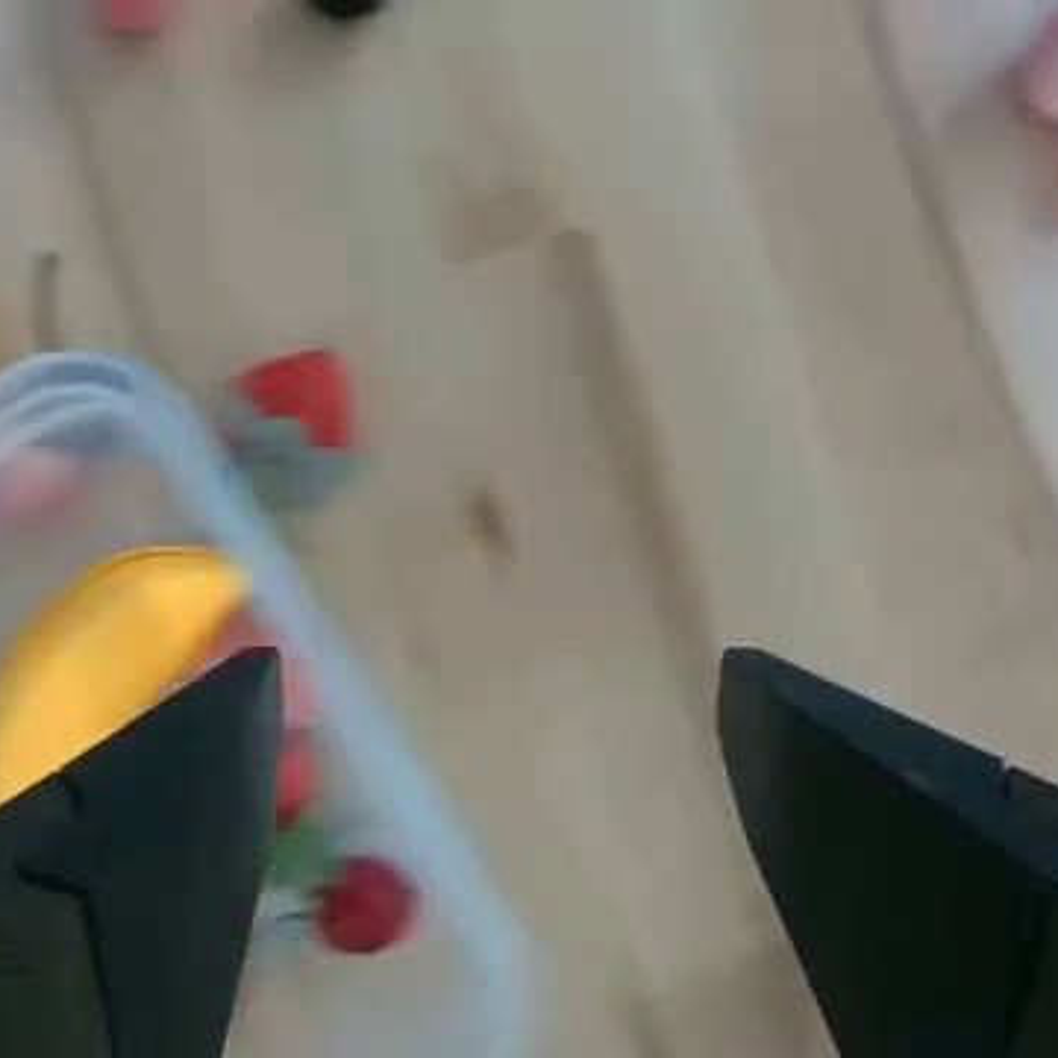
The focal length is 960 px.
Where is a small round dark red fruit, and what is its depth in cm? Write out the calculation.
Pixel: (365, 900)
Opposite edges: (329, 944), (402, 871)
Size in pixels = √((402 − 329)² + (944 − 871)²) = 103 px
Actual size ≈ 2.7 cm
Distance from the camera = focal length × actual size / size in pixels = 960 × 2.7 / 103 = 25.2 cm
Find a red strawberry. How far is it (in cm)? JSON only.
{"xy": [295, 386], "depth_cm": 22.4}
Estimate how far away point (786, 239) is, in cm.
25.3
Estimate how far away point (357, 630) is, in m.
0.249
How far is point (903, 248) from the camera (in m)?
0.255
